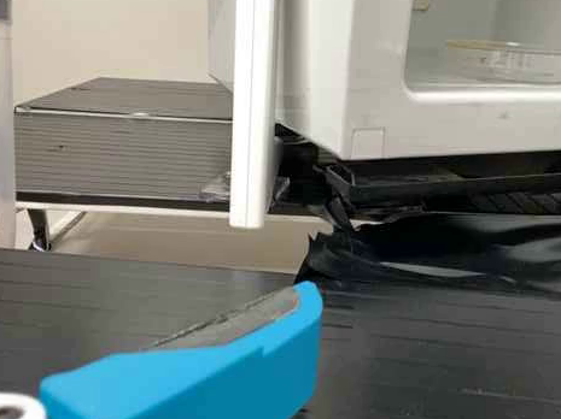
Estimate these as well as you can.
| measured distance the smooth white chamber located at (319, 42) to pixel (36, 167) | 252mm |
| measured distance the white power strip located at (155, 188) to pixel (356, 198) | Not in view |
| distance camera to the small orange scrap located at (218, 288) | Not in view |
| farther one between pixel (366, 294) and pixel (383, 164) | Pixel (383, 164) |
